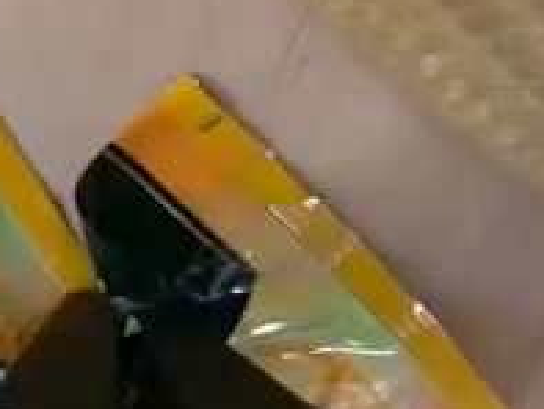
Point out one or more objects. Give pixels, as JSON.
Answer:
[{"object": "yellow-edged mango tea sachet", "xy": [310, 377]}]

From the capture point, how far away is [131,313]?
0.321 feet

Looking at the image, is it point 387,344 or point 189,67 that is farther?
point 387,344

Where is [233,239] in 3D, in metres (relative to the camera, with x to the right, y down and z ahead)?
(-0.004, 0.004, 0.097)

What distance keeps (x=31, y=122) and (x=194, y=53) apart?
18mm

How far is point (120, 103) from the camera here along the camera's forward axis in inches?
3.45

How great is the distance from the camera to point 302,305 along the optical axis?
0.10 m

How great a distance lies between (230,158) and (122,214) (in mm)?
13

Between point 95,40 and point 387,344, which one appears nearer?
point 95,40

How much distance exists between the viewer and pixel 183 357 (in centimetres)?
8.8

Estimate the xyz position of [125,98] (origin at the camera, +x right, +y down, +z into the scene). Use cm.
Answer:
(-1.4, -1.0, 8.7)

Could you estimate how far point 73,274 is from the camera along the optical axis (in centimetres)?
9.6

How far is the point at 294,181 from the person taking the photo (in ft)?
0.31

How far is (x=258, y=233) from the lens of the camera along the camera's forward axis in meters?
0.10

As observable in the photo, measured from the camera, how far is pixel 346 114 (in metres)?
0.09

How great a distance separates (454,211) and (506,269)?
0.035 feet
